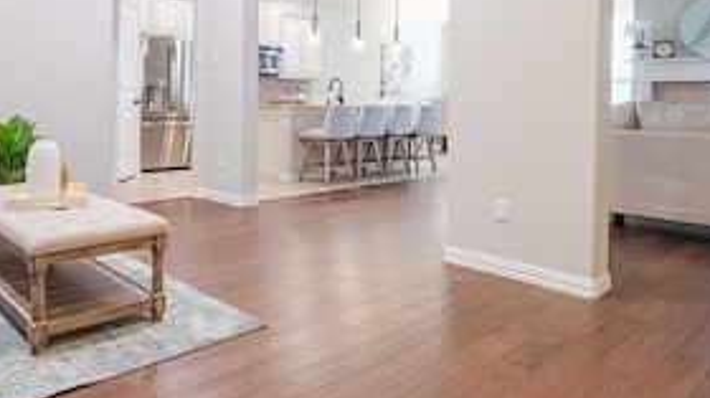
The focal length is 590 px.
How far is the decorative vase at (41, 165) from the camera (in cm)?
279.3
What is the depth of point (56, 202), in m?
2.73
